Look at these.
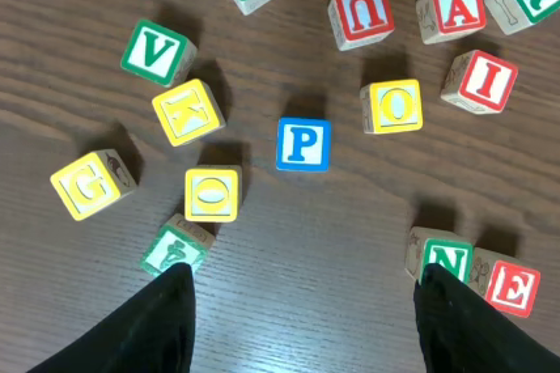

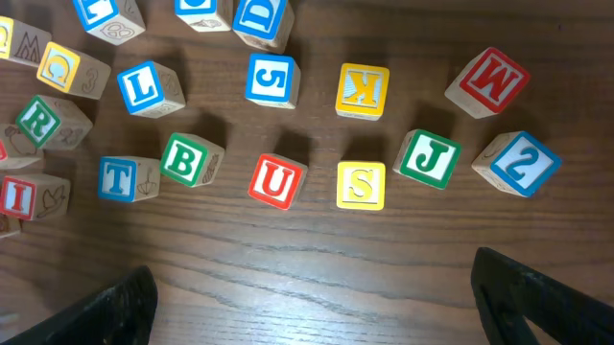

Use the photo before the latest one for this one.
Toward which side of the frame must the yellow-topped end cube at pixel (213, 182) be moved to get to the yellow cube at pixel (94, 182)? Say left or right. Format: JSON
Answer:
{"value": "left"}
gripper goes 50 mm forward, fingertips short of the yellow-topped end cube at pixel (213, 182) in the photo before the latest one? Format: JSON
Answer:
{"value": true}
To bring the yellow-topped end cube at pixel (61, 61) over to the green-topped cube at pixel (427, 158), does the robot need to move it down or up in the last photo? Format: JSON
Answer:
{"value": "down"}
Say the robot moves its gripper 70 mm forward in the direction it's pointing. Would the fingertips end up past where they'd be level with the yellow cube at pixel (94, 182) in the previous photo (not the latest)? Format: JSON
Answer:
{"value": false}
